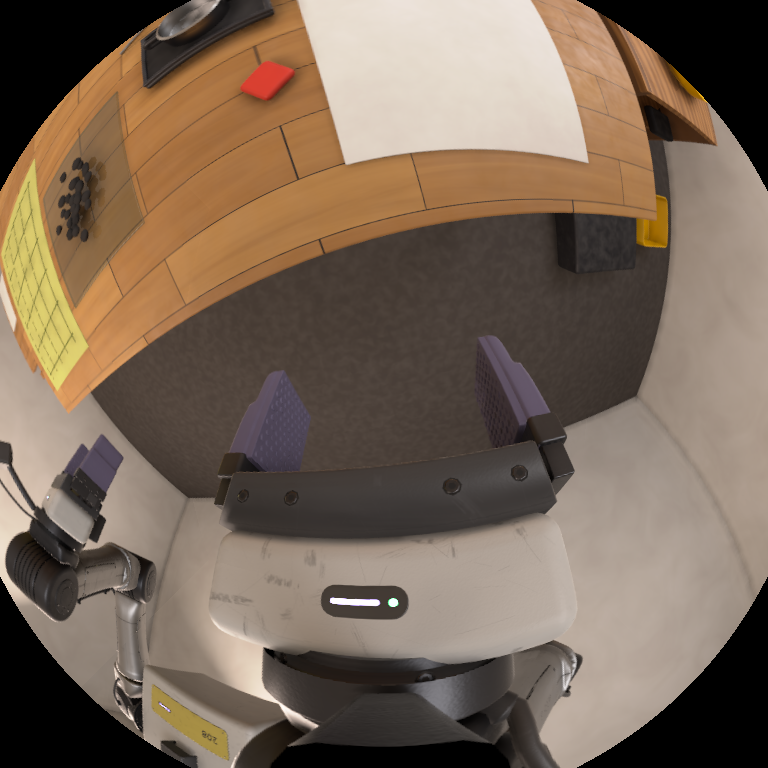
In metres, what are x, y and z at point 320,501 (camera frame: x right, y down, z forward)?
(-0.017, 0.031, 0.062)

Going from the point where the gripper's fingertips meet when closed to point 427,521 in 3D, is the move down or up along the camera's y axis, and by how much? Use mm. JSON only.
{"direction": "down", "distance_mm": 33}

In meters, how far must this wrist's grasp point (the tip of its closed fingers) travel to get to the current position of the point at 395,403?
1.266

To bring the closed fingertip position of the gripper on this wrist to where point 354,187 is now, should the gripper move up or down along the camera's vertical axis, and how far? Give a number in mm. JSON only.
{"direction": "up", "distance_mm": 219}

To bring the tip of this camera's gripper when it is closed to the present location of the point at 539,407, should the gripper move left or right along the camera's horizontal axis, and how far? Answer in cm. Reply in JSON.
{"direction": "right", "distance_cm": 5.3}

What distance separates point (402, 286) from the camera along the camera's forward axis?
3.349 ft

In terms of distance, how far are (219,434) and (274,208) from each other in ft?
5.488

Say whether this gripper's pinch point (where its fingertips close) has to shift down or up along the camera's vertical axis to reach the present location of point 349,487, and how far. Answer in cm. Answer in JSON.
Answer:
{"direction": "down", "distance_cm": 2.8}

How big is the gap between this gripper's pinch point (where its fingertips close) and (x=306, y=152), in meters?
0.279

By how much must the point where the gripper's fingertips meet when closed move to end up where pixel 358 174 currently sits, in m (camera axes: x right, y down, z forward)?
(-0.028, -0.232, 0.089)

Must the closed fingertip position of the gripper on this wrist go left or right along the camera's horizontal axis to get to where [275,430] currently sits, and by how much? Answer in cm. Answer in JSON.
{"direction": "left", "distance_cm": 4.8}

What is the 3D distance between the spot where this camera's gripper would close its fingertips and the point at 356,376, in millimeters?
1150

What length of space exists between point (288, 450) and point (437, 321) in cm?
109.3

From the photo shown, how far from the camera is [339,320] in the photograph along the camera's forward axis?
1094 millimetres

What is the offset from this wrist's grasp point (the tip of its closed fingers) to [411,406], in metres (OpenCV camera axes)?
(0.151, 0.124, 1.280)

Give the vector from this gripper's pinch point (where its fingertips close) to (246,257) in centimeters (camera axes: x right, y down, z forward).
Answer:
(-17.1, -15.7, 13.3)

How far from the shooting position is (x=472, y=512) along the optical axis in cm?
5.2

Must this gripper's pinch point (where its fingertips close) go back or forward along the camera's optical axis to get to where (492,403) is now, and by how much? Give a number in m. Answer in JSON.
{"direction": "back", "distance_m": 0.029}

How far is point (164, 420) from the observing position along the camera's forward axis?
4.547 ft

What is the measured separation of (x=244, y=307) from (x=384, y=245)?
2.188ft
